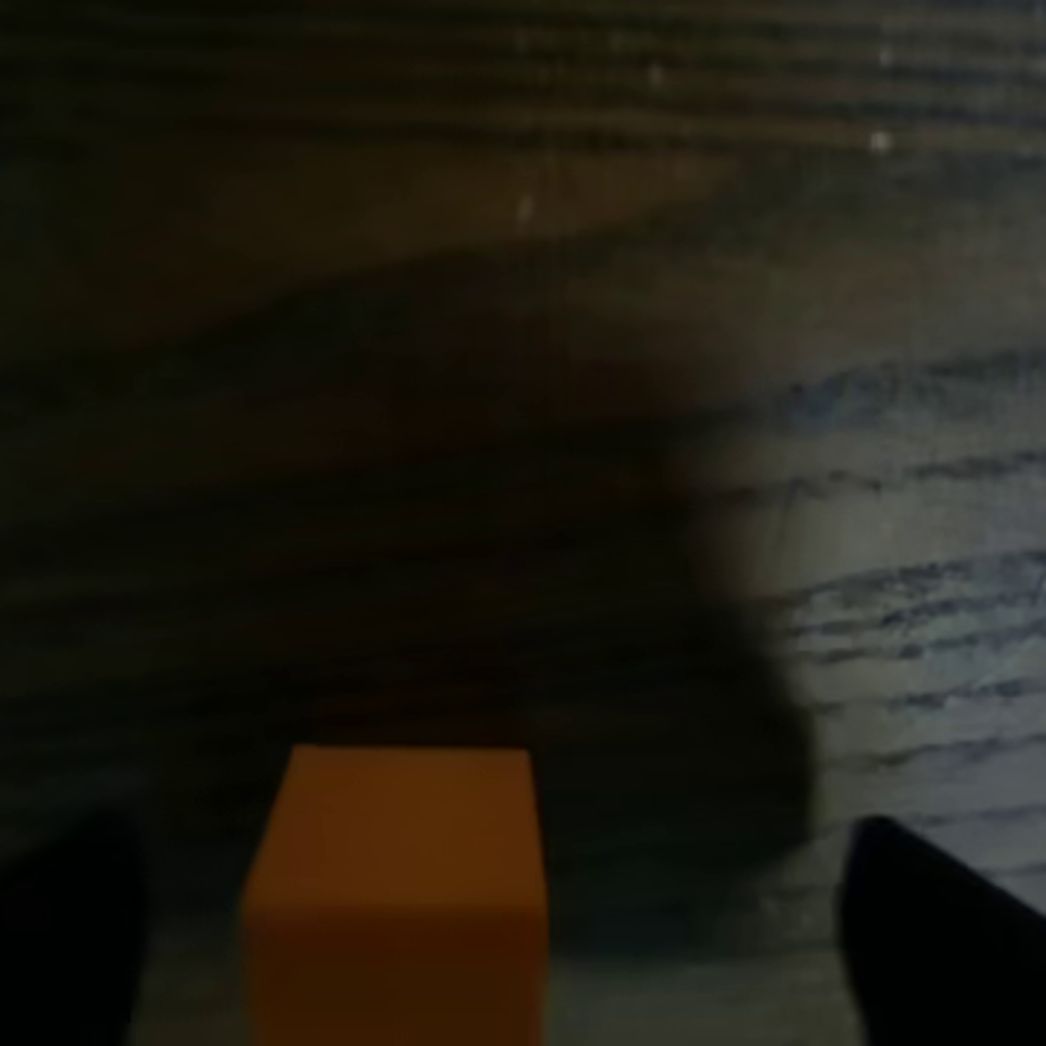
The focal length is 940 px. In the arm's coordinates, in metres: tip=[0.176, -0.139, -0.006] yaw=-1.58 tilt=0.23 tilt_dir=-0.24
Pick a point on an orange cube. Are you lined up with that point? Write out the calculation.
Orange cube: at (393, 878)
Going straight down, the gripper lands at: (487, 872)
Error right in the image: about -0.008 m
Error up in the image: about 0.011 m
Image right, in the arm's axes = (cos(yaw), sin(yaw)) = (cos(-1.58), sin(-1.58)) = (-0.009, -1.000)
Image up, in the arm's axes = (-sin(yaw), cos(yaw)) = (1.000, -0.009)
Move = error right * image right + error up * image up = -0.008 * (-0.009, -1.000) + 0.011 * (1.000, -0.009) = (0.011, 0.008) m
New position = tip + move = (0.176, -0.139) + (0.011, 0.008) = (0.187, -0.131) m
Distance to move = sqrt(0.011^2 + 0.008^2) = 0.014 m
Lined up (within 0.02 m)? 0.014 < 0.02, so yes
